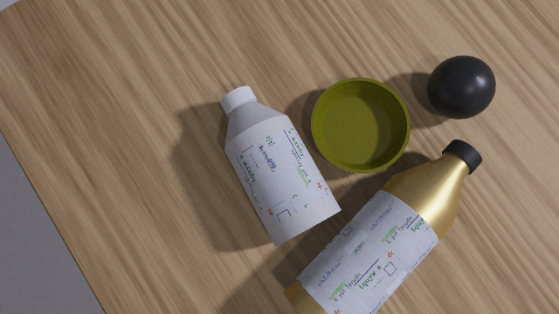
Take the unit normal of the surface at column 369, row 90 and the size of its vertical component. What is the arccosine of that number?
~65 deg
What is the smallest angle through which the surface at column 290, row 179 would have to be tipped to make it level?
~7 deg
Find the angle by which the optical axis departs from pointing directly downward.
~11 deg
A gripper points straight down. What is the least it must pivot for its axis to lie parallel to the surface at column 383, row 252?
~88 deg
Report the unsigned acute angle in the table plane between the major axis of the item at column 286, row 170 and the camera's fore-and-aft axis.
~30 deg
